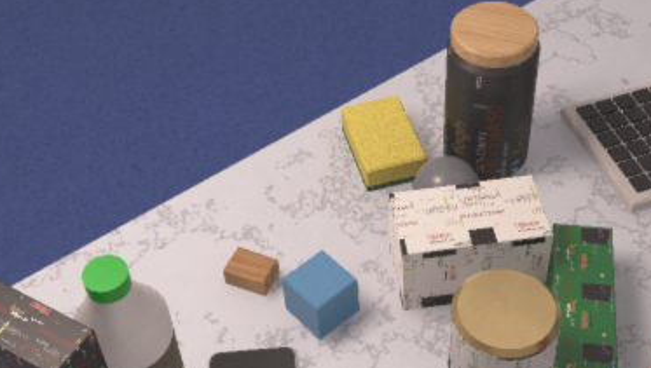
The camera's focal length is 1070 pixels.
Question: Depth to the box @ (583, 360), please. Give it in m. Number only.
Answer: 0.78

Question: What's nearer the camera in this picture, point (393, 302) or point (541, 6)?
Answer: point (393, 302)

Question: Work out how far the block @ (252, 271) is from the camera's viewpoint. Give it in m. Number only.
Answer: 0.87

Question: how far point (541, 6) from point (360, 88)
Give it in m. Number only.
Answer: 1.28

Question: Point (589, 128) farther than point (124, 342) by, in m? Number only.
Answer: 0.27

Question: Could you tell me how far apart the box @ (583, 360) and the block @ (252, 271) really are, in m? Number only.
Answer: 0.27

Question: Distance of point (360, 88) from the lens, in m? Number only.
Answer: 2.39

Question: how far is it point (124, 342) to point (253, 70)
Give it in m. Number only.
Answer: 1.78

